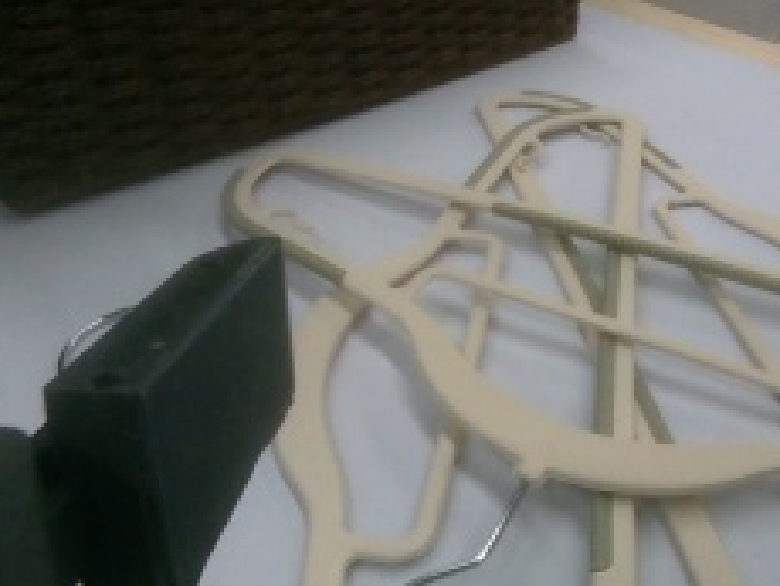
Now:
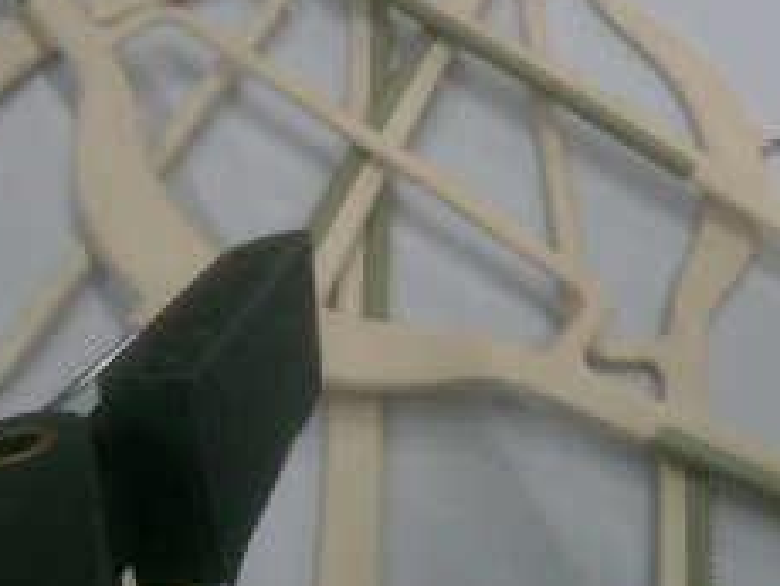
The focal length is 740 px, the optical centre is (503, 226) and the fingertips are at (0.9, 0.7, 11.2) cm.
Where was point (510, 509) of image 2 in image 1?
out of view
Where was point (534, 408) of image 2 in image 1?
out of view
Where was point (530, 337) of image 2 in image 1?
out of view
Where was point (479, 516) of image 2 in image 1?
out of view
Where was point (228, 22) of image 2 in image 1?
[468, 271]
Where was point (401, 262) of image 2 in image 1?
[668, 411]
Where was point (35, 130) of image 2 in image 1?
[367, 369]
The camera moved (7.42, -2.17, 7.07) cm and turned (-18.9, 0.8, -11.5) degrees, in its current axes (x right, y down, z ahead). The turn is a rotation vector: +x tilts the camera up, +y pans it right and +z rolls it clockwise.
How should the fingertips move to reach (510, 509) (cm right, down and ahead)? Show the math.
Same point in image 1: out of view, so can't triangulate
Depth ≈ 15.9 cm
Right of the camera = (x − centre x) × depth / focal length = (510 − 503) × 15.9 / 740 = 0.2 cm
Down from the camera = (y − centre y) × depth / focal length = (509 − 226) × 15.9 / 740 = 6.1 cm
Offset = (right, down, depth) − fingertips = (0.2, 6.1, 15.9) − (0.9, 0.7, 11.2) = (-0.7, 5.4, 4.7) cm
Between the fingers? no
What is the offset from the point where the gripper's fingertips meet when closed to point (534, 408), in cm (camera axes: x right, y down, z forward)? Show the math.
Same point in image 1: out of view, so can't triangulate
Depth ≈ 17.4 cm
Right of the camera = (x − centre x) × depth / focal length = (534 − 503) × 17.4 / 740 = 0.7 cm
Down from the camera = (y − centre y) × depth / focal length = (408 − 226) × 17.4 / 740 = 4.3 cm
Offset = (right, down, depth) − fingertips = (0.7, 4.3, 17.4) − (0.9, 0.7, 11.2) = (-0.2, 3.6, 6.2) cm
Between the fingers? no
